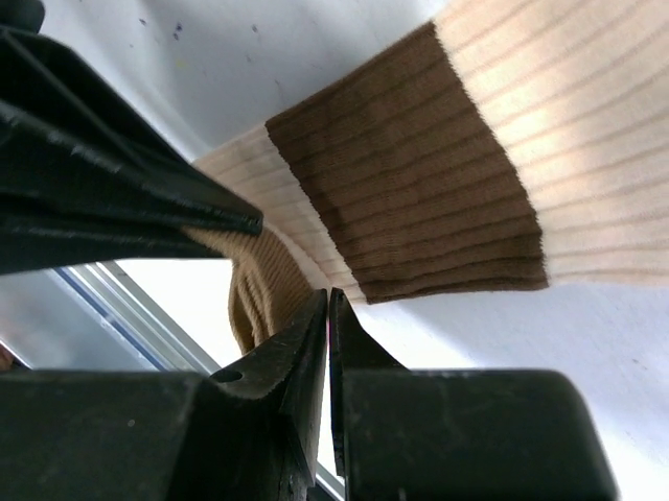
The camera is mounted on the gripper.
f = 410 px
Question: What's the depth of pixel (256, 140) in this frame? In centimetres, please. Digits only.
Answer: 14.6

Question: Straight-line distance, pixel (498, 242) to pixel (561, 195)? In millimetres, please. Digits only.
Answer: 22

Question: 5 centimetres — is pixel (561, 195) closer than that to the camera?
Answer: No

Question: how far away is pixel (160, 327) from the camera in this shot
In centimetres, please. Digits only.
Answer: 29.0

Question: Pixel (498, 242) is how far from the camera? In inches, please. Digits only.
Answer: 4.7

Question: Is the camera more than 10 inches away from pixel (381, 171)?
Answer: No

